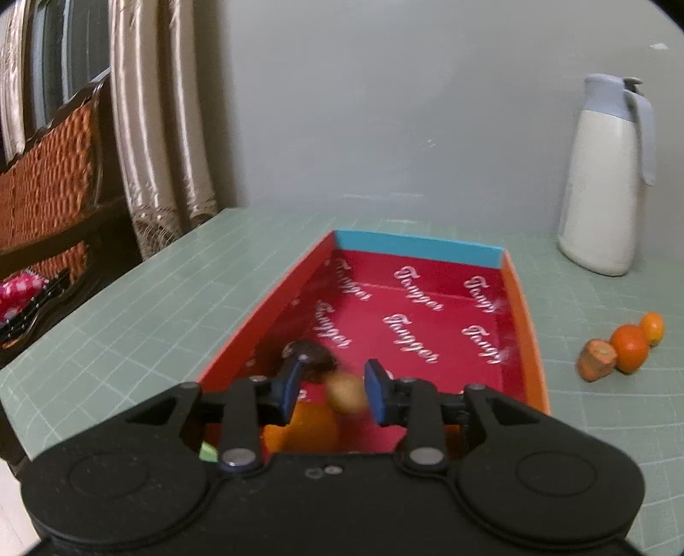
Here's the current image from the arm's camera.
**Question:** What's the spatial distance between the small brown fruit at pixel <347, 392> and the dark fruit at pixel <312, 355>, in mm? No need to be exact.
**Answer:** 32 mm

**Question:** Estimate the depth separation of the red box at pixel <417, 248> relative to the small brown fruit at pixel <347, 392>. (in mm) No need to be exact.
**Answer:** 100 mm

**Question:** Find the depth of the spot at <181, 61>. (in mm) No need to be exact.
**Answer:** 434 mm

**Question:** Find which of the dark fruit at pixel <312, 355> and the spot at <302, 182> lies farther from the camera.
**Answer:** The spot at <302, 182>

